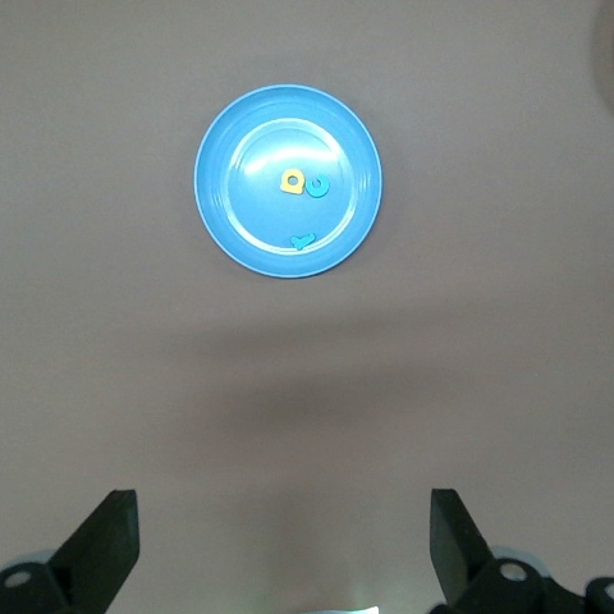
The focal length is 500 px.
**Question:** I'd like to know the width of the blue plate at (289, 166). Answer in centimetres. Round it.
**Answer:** Probably around 20 centimetres.

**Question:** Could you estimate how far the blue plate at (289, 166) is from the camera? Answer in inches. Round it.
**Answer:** I'd say 21 inches.

